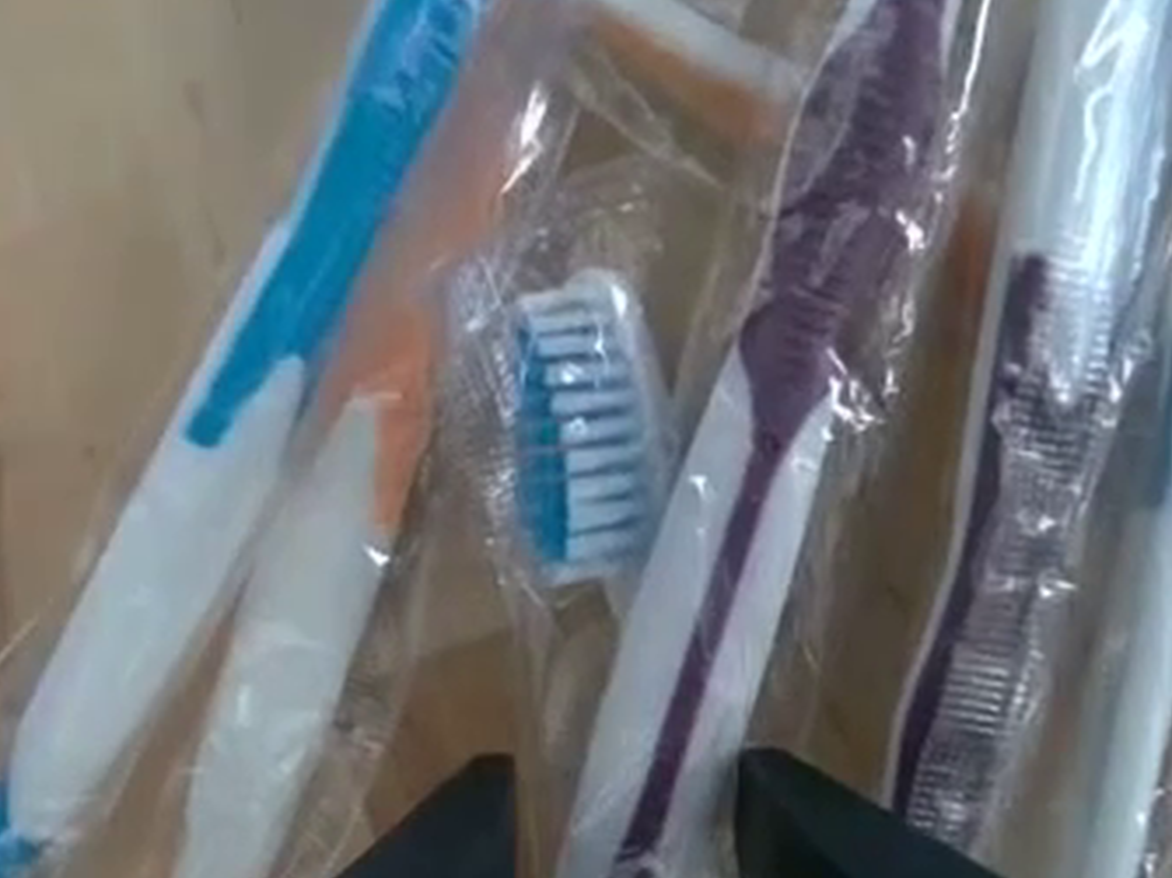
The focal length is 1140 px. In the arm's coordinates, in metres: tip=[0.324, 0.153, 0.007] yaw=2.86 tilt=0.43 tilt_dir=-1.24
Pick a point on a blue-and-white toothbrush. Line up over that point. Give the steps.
Blue-and-white toothbrush: at (218, 526)
Where the gripper would land: (645, 789)
Gap right in the picture ≈ -0.043 m
Gap up in the picture ≈ 0.025 m
Picture right, in the arm's axes = (cos(yaw), sin(yaw)) = (cos(2.86), sin(2.86)) = (-0.961, 0.278)
Picture up, in the arm's axes = (-sin(yaw), cos(yaw)) = (-0.278, -0.961)
Move = gap right × picture right + gap up × picture up = -0.043 × (-0.961, 0.278) + 0.025 × (-0.278, -0.961) = (0.034, -0.036) m
Goal = tip + move = (0.324, 0.153) + (0.034, -0.036) = (0.358, 0.117) m
Distance to move = √(0.034² + (-0.036)²) = 0.050 m
Already lined up (within 0.02 m)? 0.050 ≥ 0.02, so no
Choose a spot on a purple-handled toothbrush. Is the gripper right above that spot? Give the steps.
Purple-handled toothbrush: at (743, 568)
Where the gripper would land: (645, 789)
Gap right in the picture ≈ 0.009 m
Gap up in the picture ≈ 0.021 m
Picture right, in the arm's axes = (cos(yaw), sin(yaw)) = (cos(2.86), sin(2.86)) = (-0.961, 0.278)
Picture up, in the arm's axes = (-sin(yaw), cos(yaw)) = (-0.278, -0.961)
Move = gap right × picture right + gap up × picture up = 0.009 × (-0.961, 0.278) + 0.021 × (-0.278, -0.961) = (-0.014, -0.018) m
Goal = tip + move = (0.324, 0.153) + (-0.014, -0.018) = (0.310, 0.135) m
Distance to move = √((-0.014)² + (-0.018)²) = 0.023 m
Lined up (within 0.02 m)? 0.023 ≥ 0.02, so no
